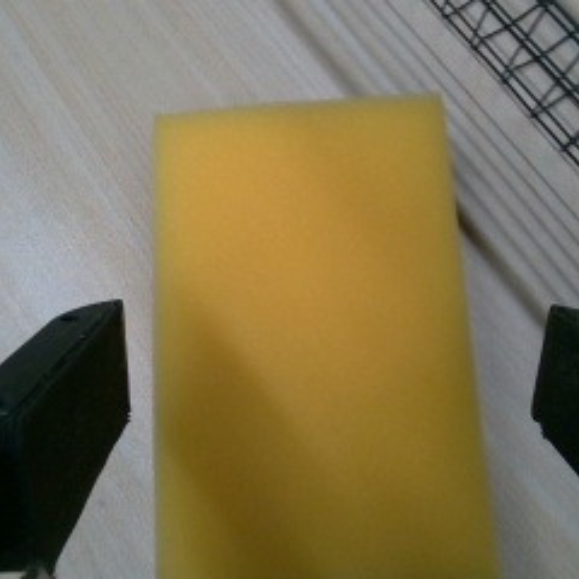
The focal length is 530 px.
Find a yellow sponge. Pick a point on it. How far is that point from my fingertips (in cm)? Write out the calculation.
Where the fingertips would meet: at (320, 319), depth ≈ 11.2 cm
Yellow sponge: at (319, 471), depth ≈ 10.8 cm
Ahead = object depth − fingertip depth = 10.8 − 11.2 = -0.4 cm
Right of the fingertips ≈ 0.0 cm
Down from the fingertips ≈ 3.1 cm
Straight-line distance = √(ahead² + right² + down²) = √((-0.4)² + 0.0² + 3.1²) = 3.1 cm
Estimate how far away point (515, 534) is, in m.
0.132
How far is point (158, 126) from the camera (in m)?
0.124
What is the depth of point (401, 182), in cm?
11.8
